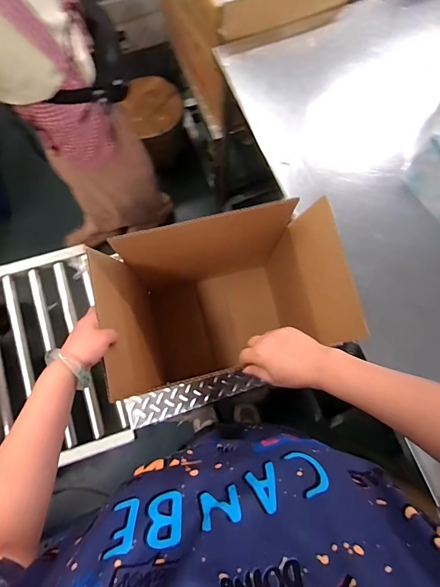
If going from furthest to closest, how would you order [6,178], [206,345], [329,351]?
[6,178]
[206,345]
[329,351]

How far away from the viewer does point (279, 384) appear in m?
0.522

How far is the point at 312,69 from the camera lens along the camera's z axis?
3.114 feet

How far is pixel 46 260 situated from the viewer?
1.147 metres

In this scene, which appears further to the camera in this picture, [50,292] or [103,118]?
[50,292]

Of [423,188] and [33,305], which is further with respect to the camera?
[33,305]

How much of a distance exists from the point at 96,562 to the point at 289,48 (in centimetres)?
108.8

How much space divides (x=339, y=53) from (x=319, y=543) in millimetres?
1071

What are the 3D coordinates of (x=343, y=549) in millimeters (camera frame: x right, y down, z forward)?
(80, 167, 241)

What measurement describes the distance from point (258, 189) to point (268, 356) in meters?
1.307

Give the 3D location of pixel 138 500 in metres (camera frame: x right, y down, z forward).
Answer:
(-0.073, 0.186, 0.332)

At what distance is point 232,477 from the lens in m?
0.341

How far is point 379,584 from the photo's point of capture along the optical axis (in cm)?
22.1

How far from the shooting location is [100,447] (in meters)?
1.022

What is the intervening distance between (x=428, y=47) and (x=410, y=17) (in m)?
0.089

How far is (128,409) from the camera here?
3.355 feet

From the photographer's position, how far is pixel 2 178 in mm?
1641

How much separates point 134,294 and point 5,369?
0.440 m

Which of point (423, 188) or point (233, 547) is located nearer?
point (233, 547)

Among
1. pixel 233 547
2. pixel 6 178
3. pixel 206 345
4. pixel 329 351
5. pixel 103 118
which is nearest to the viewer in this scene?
pixel 233 547

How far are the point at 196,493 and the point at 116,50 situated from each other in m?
0.946

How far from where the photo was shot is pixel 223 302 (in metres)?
1.099

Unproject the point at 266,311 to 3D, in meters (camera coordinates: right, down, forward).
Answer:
(0.136, 0.054, 1.082)
